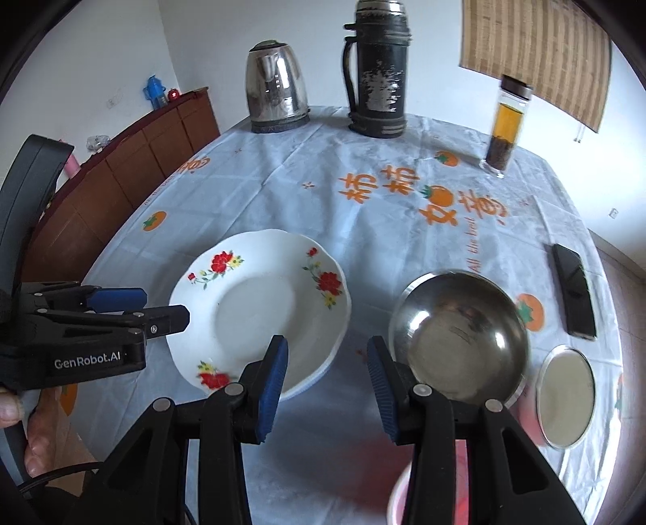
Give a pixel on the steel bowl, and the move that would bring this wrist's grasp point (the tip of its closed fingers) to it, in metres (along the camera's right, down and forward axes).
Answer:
[460,339], offset (0.119, 0.018, 0.063)

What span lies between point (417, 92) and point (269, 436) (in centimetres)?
189.7

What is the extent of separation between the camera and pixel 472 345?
0.186 m

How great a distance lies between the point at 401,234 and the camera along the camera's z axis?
0.306 metres

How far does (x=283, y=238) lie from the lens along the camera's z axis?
25.8 cm

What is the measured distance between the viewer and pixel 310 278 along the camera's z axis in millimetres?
241

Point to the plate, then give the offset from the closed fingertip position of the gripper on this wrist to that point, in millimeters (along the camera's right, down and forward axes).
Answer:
(258,315), offset (-68, 1, 109)

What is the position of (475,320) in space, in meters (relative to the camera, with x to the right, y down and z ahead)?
(0.134, 0.038, 0.190)

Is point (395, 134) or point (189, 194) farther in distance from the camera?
point (395, 134)

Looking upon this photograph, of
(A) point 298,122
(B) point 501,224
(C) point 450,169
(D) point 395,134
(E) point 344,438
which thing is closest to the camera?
(E) point 344,438

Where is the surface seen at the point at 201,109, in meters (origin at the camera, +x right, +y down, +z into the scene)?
(-1.184, -1.602, 1.738)

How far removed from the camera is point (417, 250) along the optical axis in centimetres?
29.1

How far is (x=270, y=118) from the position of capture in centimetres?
51.2

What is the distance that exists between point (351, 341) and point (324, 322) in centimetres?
4.1

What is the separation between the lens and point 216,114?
192.8cm

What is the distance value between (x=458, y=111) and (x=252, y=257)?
180.3 centimetres

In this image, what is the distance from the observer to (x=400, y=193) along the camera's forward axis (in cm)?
35.6

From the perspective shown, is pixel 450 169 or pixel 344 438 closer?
pixel 344 438

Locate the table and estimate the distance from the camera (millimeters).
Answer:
[363, 162], 413 millimeters

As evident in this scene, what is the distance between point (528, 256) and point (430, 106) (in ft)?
5.291
